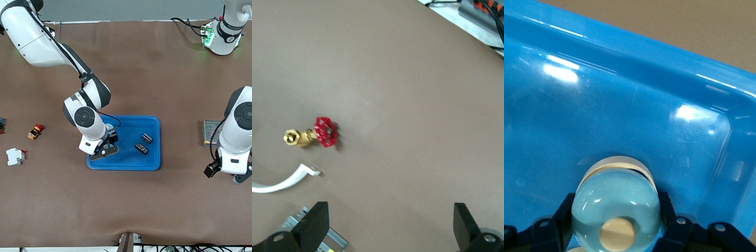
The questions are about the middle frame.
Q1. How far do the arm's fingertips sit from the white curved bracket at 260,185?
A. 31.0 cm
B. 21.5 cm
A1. A

